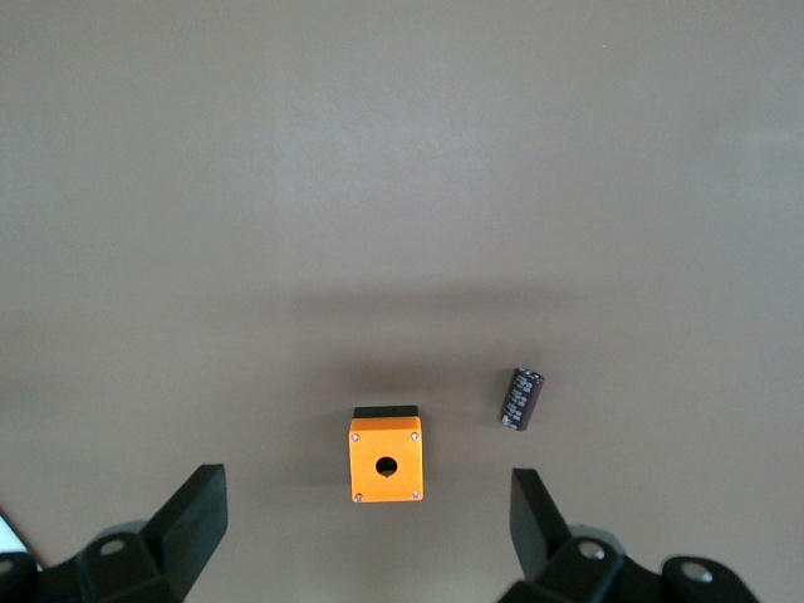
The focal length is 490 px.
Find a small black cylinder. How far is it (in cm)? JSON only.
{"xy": [521, 398], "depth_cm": 51.2}
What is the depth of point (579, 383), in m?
0.537
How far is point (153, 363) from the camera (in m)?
0.522
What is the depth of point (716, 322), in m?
0.527
